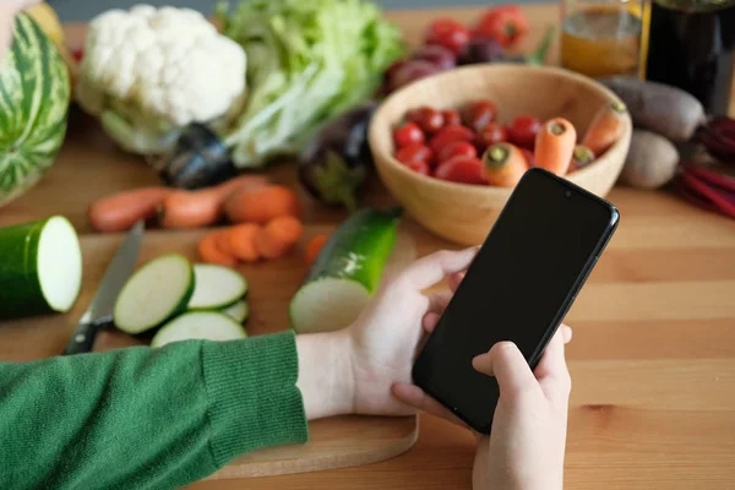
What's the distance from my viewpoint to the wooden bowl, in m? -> 1.038 m
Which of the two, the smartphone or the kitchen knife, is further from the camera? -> the kitchen knife
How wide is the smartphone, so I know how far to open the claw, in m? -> 0.071 m
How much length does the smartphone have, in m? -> 0.173 m
